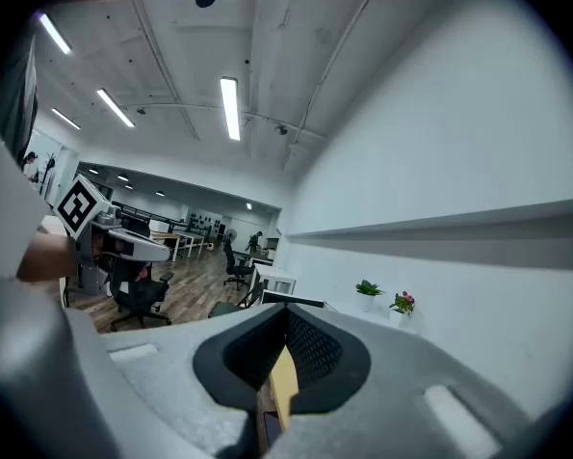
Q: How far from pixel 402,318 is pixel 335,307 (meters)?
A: 0.34 meters
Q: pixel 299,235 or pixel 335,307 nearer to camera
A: pixel 335,307
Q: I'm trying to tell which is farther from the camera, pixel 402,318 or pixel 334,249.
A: pixel 334,249
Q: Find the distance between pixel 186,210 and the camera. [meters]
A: 4.70 meters
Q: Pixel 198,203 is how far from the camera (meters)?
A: 4.64 meters
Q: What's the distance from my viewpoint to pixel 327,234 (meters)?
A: 1.68 meters
